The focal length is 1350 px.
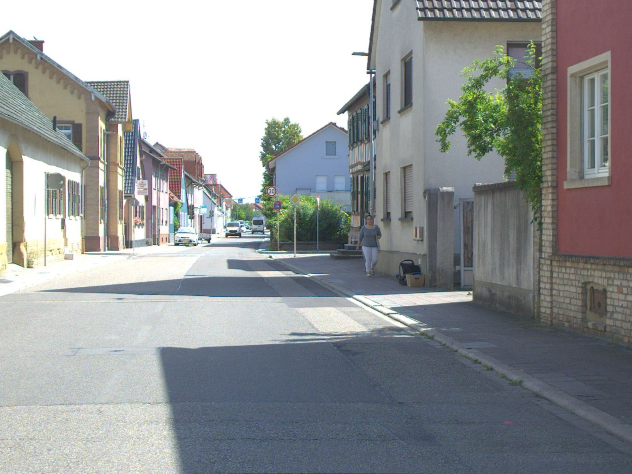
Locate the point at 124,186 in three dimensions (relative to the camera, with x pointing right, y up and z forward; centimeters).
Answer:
(-1124, 292, 7917)

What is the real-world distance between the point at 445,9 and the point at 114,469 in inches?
890

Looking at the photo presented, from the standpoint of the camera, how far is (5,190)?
1468 inches

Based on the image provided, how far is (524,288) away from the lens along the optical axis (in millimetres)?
20891

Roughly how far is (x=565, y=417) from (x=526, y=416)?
0.35 metres

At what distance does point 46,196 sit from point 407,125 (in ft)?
53.9

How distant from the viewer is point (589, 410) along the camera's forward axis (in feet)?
35.5

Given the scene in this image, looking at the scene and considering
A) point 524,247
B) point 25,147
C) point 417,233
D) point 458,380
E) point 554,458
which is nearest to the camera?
point 554,458

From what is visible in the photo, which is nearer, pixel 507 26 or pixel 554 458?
pixel 554 458

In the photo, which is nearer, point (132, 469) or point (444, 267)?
point (132, 469)

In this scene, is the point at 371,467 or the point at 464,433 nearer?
the point at 371,467

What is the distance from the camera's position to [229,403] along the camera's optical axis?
11.2 meters

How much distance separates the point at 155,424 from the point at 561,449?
292 centimetres

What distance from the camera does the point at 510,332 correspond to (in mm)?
17860

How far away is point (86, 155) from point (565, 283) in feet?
143

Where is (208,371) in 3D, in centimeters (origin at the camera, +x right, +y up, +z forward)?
(-107, -134, 1349)

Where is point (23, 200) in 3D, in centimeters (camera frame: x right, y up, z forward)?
(-933, 116, 4313)

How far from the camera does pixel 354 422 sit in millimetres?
10254

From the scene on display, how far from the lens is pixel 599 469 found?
855 cm

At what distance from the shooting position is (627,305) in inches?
615

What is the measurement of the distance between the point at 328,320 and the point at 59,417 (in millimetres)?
10367

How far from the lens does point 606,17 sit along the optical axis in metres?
16.7

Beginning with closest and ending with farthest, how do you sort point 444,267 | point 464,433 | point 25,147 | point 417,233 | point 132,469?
point 132,469, point 464,433, point 444,267, point 417,233, point 25,147
